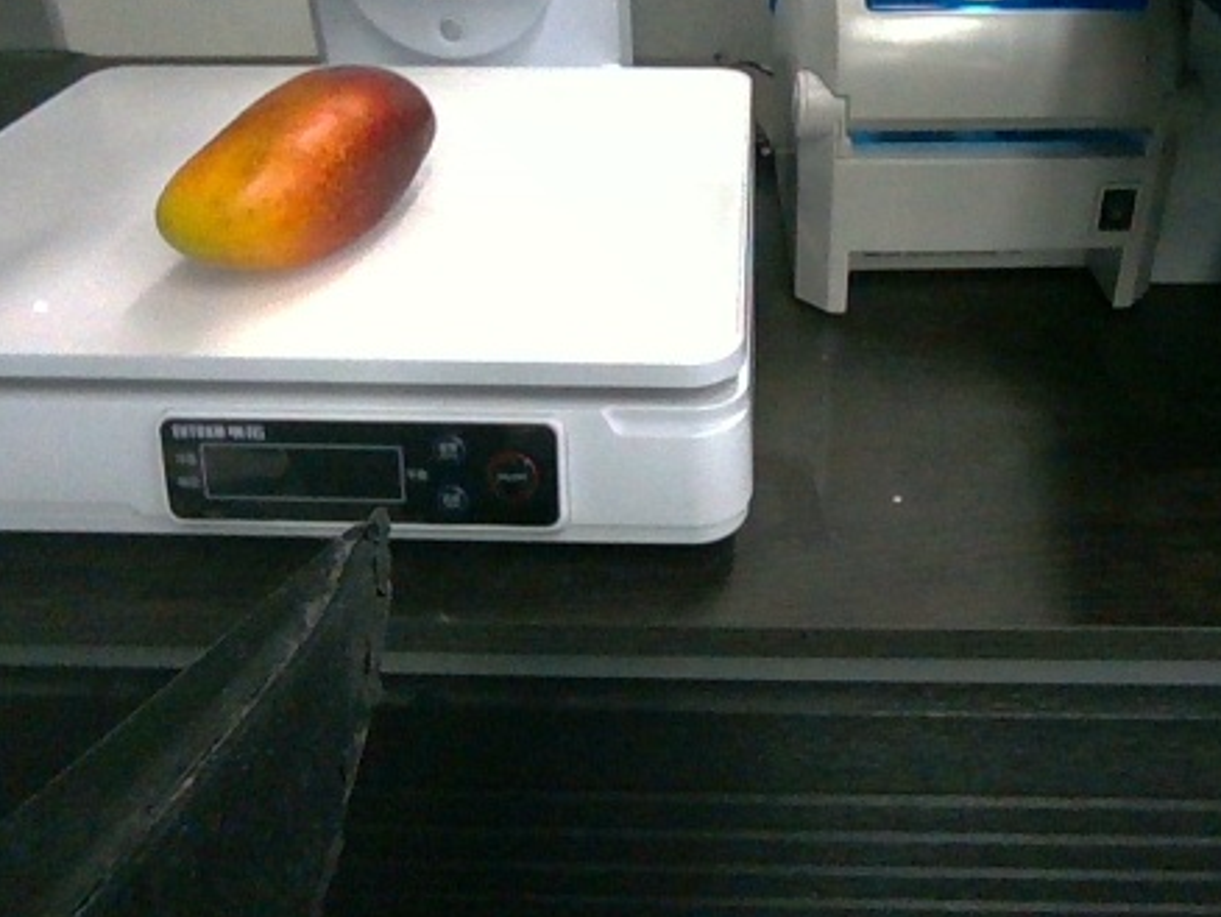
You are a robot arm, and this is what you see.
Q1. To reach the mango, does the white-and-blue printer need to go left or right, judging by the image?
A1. left

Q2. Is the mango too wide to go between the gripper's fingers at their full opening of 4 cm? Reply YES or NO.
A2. YES.

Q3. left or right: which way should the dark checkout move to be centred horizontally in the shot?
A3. left

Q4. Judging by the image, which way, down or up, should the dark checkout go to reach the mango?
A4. up

